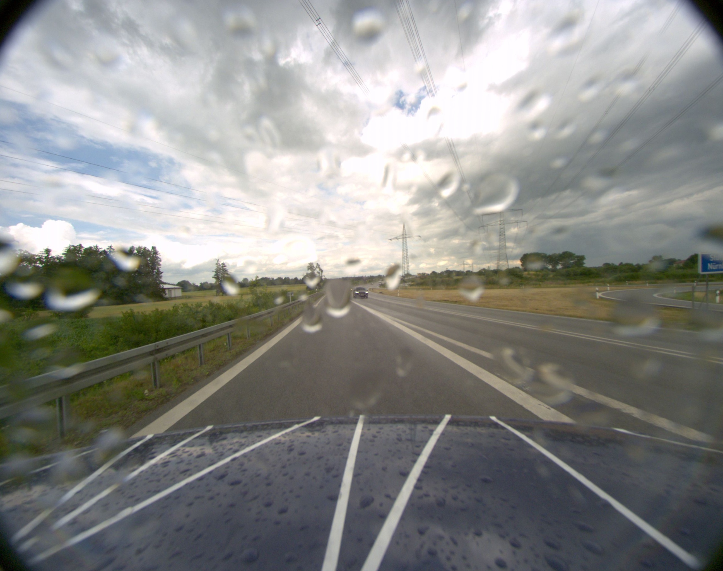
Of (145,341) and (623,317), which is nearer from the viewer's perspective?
(145,341)

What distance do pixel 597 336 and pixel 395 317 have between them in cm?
758

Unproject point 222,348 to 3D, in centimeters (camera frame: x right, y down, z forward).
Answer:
(-414, 176, 747)

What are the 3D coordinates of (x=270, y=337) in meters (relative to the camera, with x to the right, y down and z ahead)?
(-3.26, 1.73, 8.98)

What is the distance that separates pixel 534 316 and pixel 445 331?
7.33 meters

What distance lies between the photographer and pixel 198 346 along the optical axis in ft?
17.5

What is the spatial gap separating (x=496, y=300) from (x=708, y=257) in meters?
17.9

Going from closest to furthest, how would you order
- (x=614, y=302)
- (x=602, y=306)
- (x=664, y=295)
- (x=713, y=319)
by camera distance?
(x=713, y=319) < (x=602, y=306) < (x=614, y=302) < (x=664, y=295)

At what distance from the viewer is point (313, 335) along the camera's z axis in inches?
346

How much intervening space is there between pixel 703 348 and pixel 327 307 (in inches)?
708

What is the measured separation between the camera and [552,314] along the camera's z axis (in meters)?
14.1

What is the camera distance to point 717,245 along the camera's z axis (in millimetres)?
8854

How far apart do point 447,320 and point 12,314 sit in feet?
258

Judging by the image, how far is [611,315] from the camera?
13551 mm

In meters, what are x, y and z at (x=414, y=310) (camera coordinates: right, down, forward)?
(3.37, 1.46, 16.63)

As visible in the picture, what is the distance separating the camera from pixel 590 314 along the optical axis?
14.1 m

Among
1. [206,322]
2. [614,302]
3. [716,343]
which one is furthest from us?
[614,302]

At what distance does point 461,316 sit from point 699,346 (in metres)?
7.37

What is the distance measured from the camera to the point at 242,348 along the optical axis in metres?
7.44

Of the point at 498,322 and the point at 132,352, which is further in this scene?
the point at 498,322

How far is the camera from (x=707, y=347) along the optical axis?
634 centimetres

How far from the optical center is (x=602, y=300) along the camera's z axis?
22.3m

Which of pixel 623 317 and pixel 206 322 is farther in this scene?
pixel 623 317
